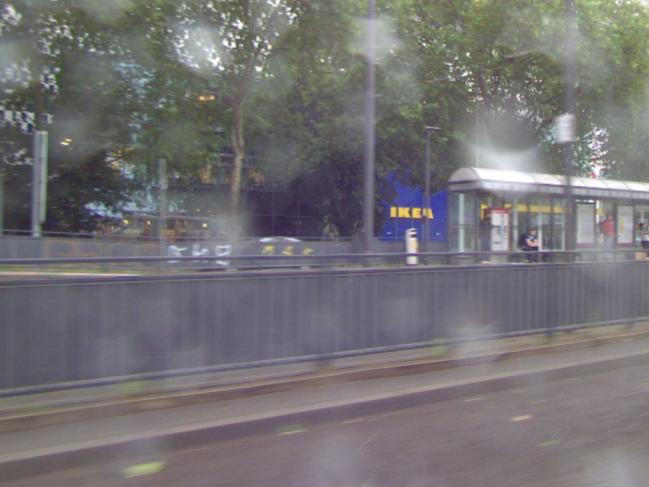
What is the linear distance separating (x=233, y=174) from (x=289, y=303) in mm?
26051

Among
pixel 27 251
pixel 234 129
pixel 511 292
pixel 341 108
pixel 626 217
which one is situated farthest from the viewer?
pixel 341 108

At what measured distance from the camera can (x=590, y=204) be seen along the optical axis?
26.2 metres

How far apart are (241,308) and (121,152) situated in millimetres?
37963

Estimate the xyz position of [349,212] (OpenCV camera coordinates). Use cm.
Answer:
(208, -244, 4991)

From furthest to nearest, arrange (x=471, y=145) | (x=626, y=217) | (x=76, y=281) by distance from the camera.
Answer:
(x=471, y=145) > (x=626, y=217) > (x=76, y=281)

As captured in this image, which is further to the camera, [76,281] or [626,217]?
[626,217]

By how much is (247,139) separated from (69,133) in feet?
34.2

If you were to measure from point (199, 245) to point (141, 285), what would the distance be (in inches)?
159

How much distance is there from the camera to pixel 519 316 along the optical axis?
658 cm

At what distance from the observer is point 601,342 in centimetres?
684

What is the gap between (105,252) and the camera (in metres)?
16.8

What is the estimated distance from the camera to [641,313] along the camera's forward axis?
7587 mm

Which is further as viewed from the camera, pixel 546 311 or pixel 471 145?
pixel 471 145

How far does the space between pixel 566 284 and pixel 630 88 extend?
101ft

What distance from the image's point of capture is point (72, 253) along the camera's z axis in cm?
1638

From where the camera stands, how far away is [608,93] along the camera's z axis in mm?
32949

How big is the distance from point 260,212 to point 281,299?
2127 inches

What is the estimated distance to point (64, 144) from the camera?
118ft

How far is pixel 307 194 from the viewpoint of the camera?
170 feet

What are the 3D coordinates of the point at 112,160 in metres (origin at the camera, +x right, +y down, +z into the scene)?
(-12.73, -4.80, 38.49)

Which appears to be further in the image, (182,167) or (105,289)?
(182,167)

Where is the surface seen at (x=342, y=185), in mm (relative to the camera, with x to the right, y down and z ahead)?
(1544, -4558, 51026)
